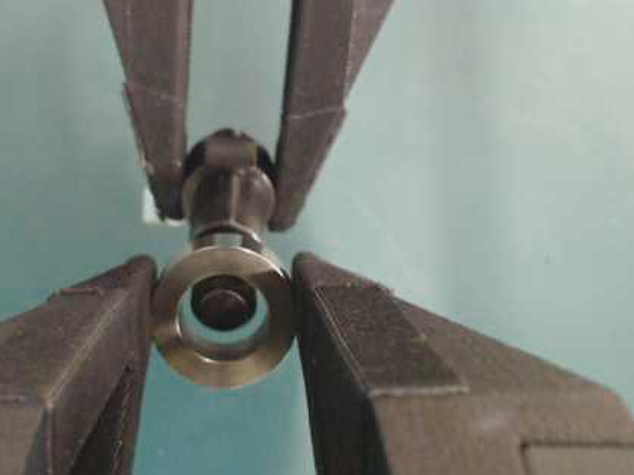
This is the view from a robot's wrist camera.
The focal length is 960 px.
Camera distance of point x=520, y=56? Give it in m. 0.306 m.
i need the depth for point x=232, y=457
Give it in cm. 23.9 cm.
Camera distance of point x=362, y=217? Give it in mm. 270 mm.
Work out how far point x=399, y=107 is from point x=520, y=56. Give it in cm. 4.6 cm.
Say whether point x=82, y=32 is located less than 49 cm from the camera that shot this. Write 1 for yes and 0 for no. 1
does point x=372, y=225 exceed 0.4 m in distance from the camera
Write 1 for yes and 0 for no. 0
